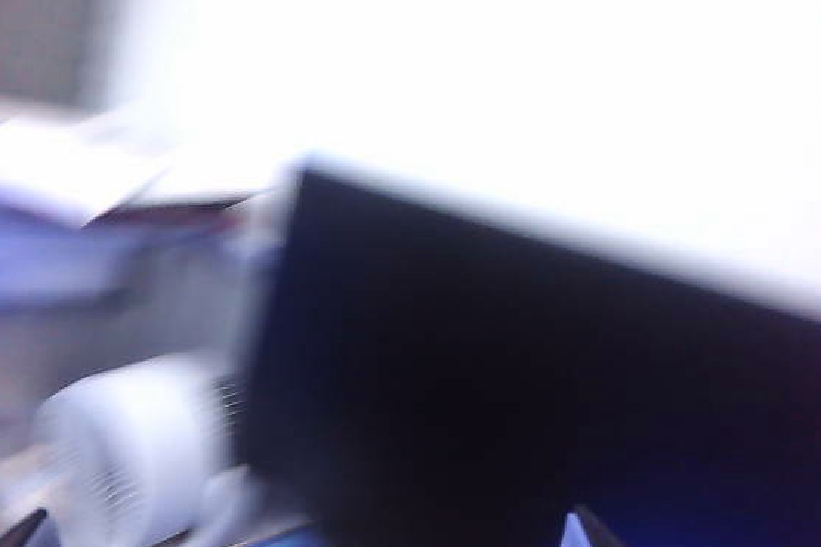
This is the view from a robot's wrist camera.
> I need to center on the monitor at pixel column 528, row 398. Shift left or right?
For the monitor at pixel column 528, row 398, it's right.
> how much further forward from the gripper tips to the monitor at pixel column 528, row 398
0.283 metres more.
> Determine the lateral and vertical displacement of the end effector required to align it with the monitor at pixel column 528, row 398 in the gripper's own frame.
Shift 0.110 metres to the right and 0.252 metres down.
